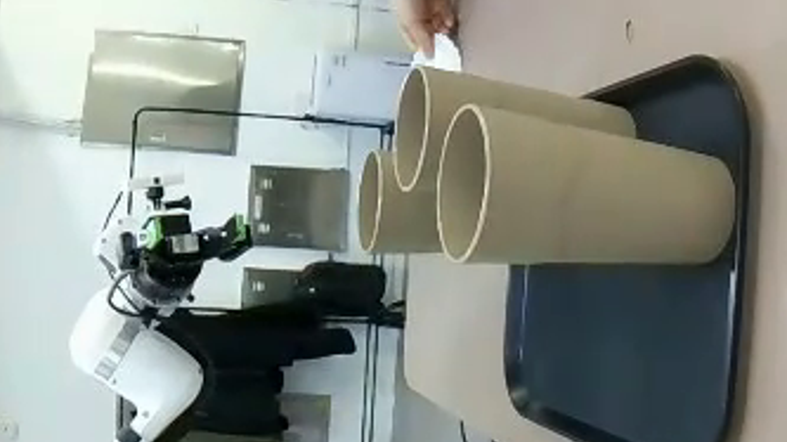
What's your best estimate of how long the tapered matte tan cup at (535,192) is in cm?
17.2 centimetres
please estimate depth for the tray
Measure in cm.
59.7 centimetres
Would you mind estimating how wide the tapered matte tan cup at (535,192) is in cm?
6.9 centimetres
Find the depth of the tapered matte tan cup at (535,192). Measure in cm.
42.1 centimetres
